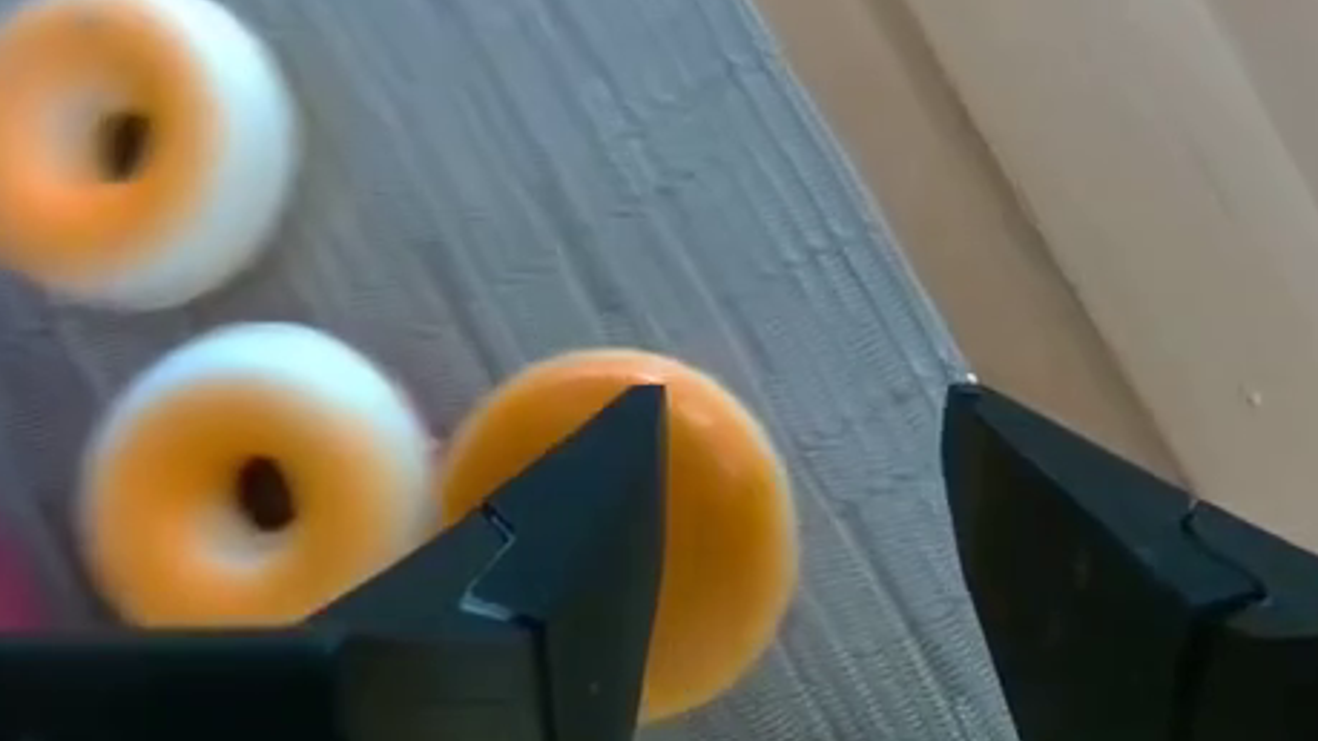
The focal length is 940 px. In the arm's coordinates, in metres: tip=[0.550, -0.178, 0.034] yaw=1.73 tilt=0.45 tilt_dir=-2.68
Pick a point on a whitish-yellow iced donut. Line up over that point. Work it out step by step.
Whitish-yellow iced donut: at (119, 99)
Where the gripper would land: (836, 416)
Error right in the picture ≈ -0.100 m
Error up in the picture ≈ 0.044 m
Picture right, in the arm's axes = (cos(yaw), sin(yaw)) = (cos(1.73), sin(1.73)) = (-0.159, 0.987)
Picture up, in the arm's axes = (-sin(yaw), cos(yaw)) = (-0.987, -0.159)
Move = error right × picture right + error up × picture up = -0.100 × (-0.159, 0.987) + 0.044 × (-0.987, -0.159) = (-0.028, -0.106) m
Target = tip + move = (0.550, -0.178) + (-0.028, -0.106) = (0.522, -0.284) m
Distance to move = √((-0.028)² + (-0.106)²) = 0.110 m
Already lined up (within 0.02 m)? 0.110 ≥ 0.02, so no
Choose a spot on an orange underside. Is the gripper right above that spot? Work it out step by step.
Orange underside: at (81, 56)
Where the gripper would land: (836, 416)
Error right in the picture ≈ -0.105 m
Error up in the picture ≈ 0.051 m
Picture right, in the arm's axes = (cos(yaw), sin(yaw)) = (cos(1.73), sin(1.73)) = (-0.159, 0.987)
Picture up, in the arm's axes = (-sin(yaw), cos(yaw)) = (-0.987, -0.159)
Move = error right × picture right + error up × picture up = -0.105 × (-0.159, 0.987) + 0.051 × (-0.987, -0.159) = (-0.034, -0.112) m
Target = tip + move = (0.550, -0.178) + (-0.034, -0.112) = (0.516, -0.290) m
Distance to move = √((-0.034)² + (-0.112)²) = 0.117 m
Lined up (within 0.02 m)? 0.117 ≥ 0.02, so no
